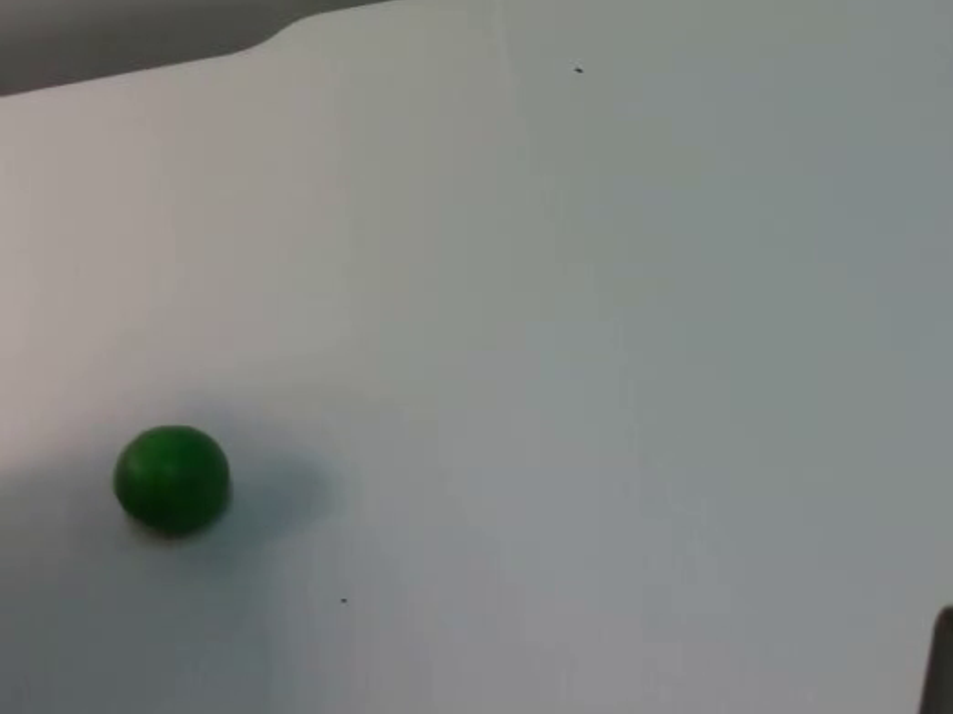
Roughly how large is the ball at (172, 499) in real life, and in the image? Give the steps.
Physical size ~ 4.8 cm
Opposite edges: (172, 426), (172, 539)
Apparent size = 539 - 426 = 113 px
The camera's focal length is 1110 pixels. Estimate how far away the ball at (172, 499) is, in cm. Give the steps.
Depth = focal length * physical size / apparent size = 1110 * 4.8 / 113 = 47.2 cm
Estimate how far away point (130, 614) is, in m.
0.45
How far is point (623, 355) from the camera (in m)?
0.52
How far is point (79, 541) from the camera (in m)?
0.47
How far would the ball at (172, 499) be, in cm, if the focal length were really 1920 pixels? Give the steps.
Depth = focal length * physical size / apparent size = 1920 * 4.8 / 113 = 81.6 cm
